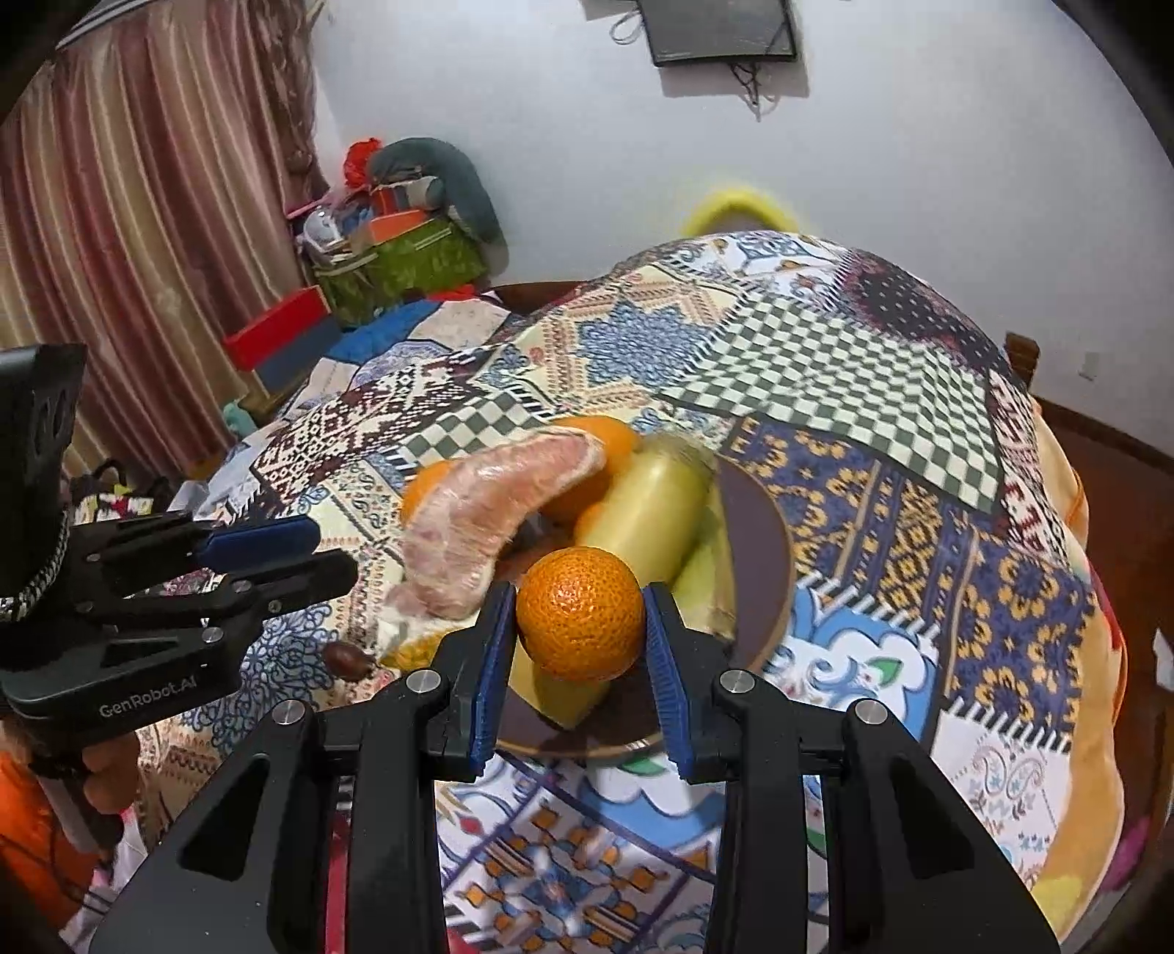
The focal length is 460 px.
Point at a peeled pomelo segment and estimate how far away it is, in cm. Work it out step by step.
Pixel: (454, 538)
Endpoints: (444, 477), (512, 538)
Span in pixels = √((512 - 444)² + (538 - 477)²) = 91 px
Actual span ≈ 4.0 cm
Distance from the camera = focal length · actual span / span in pixels = 460 · 4.0 / 91 = 20.2 cm
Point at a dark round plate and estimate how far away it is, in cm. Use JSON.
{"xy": [625, 726], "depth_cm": 14.9}
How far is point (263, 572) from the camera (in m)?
0.126
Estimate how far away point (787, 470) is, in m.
0.251
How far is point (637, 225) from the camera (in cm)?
127.0
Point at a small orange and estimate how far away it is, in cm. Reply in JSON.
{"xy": [580, 604], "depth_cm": 10.2}
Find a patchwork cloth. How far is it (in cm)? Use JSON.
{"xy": [882, 422], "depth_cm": 25.4}
